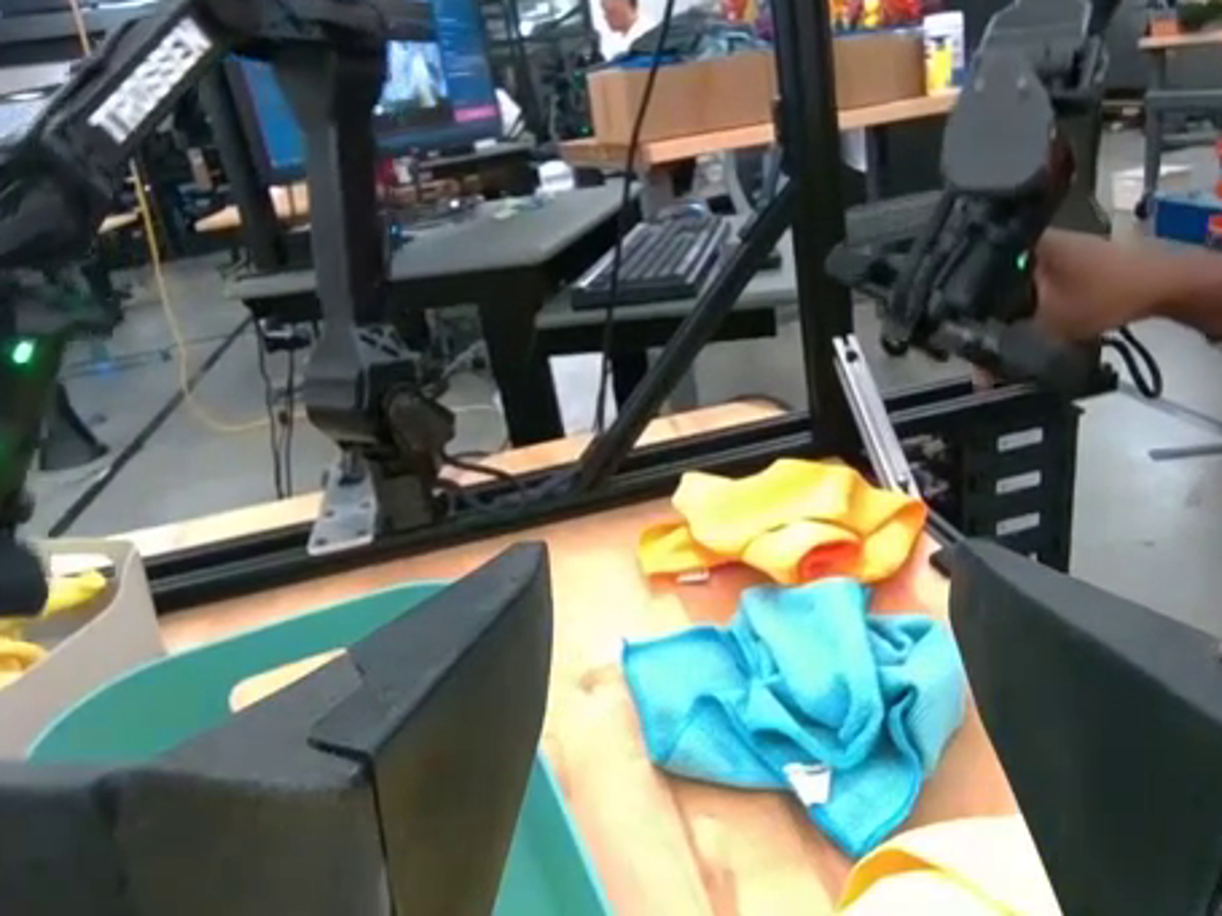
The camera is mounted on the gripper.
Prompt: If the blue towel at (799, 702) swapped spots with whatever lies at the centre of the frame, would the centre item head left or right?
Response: right

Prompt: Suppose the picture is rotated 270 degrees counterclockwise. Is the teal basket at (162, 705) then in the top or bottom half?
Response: top

